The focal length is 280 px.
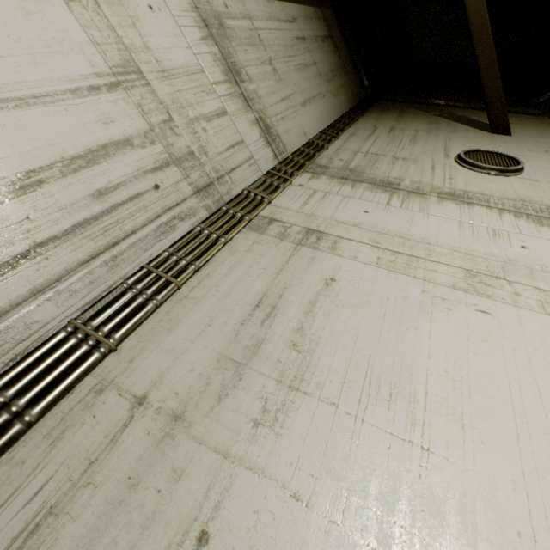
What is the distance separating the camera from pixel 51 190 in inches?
67.4

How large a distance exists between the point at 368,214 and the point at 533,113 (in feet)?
23.3

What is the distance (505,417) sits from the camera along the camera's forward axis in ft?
4.37

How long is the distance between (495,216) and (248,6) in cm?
421

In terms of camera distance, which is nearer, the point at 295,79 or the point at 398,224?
the point at 398,224

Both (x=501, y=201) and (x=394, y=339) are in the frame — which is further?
(x=501, y=201)

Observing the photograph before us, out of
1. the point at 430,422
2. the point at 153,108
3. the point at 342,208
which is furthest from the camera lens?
the point at 342,208

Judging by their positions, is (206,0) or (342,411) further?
(206,0)

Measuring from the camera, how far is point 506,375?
1.50 meters

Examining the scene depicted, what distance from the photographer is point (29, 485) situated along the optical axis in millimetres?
1105

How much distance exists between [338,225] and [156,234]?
5.26 feet

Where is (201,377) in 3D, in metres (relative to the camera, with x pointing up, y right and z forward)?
(-0.54, -0.39, 1.46)

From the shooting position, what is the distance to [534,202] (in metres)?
3.04

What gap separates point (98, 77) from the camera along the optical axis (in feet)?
6.75

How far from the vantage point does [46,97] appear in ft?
5.85

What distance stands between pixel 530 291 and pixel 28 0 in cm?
397

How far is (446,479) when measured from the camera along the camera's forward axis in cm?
114

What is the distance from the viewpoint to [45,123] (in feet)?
5.74

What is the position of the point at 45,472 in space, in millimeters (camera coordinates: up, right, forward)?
(-818, -953, 1141)

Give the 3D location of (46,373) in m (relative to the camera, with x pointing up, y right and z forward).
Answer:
(-0.49, -1.14, 1.38)

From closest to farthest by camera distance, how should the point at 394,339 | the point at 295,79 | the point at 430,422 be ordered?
1. the point at 430,422
2. the point at 394,339
3. the point at 295,79

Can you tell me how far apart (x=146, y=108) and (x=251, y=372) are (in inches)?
90.9

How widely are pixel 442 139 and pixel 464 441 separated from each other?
511cm
